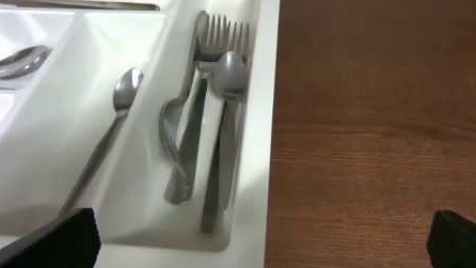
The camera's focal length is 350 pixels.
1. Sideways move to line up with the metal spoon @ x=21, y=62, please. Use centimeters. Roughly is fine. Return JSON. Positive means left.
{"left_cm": 23}
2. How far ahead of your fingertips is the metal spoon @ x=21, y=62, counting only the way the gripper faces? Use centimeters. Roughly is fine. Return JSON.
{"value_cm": 23}
